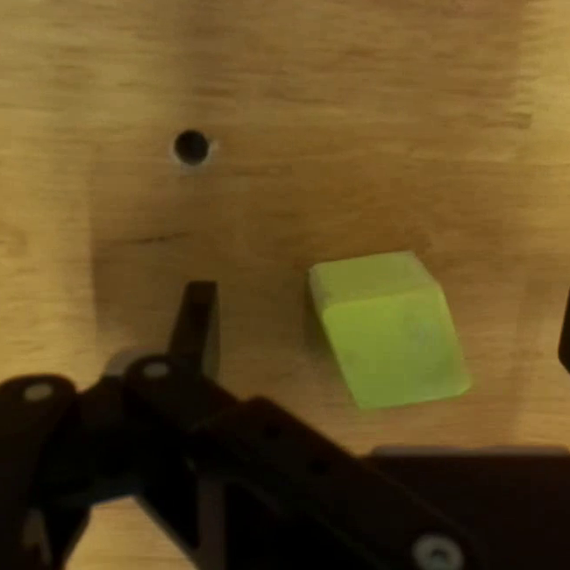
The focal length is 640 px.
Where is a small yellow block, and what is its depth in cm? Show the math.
Position in the image: (381, 305)
Edges: (365, 256), (411, 402)
Span in pixels = √((411 − 365)² + (402 − 256)²) = 153 px
Physical span ≈ 3.9 cm
Depth = focal length × physical span / span in pixels = 640 × 3.9 / 153 = 16.3 cm
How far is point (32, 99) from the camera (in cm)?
16.3
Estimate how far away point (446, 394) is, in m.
0.155
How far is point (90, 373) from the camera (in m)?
0.184
